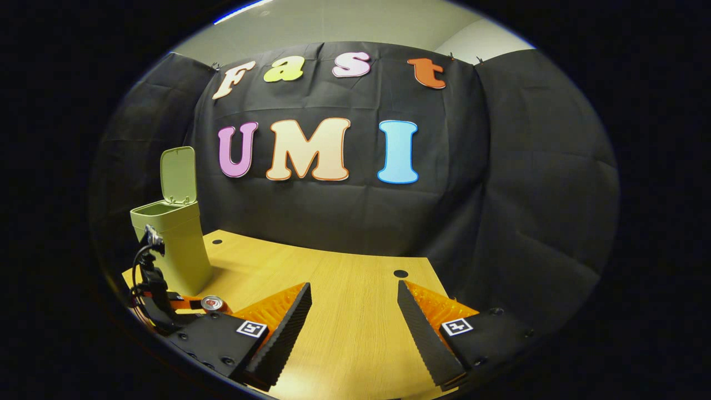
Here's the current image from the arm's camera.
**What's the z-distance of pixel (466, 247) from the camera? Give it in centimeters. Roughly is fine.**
70 cm

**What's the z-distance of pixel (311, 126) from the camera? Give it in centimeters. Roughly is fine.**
67 cm

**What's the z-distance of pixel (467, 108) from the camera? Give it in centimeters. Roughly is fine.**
61 cm

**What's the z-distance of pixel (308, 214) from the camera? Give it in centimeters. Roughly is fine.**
73 cm

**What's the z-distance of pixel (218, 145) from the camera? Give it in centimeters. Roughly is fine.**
68 cm

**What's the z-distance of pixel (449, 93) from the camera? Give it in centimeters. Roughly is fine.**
61 cm

